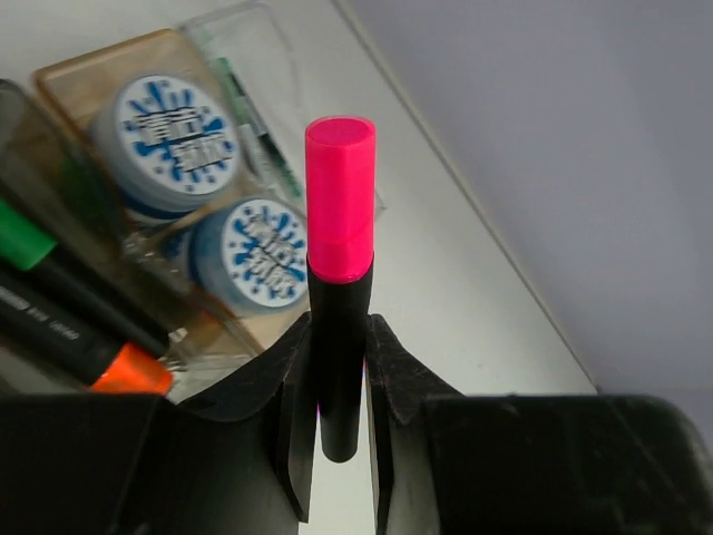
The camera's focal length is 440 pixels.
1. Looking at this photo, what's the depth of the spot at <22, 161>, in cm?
Approximately 19.3cm.
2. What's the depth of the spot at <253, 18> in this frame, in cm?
It's 35.4cm away.
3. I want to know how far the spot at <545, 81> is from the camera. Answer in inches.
The spot at <545, 81> sits about 18.8in away.
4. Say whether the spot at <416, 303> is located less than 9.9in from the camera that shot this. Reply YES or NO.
NO
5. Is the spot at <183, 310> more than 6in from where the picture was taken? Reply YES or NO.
YES
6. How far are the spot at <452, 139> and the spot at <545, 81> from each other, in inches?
~5.2in
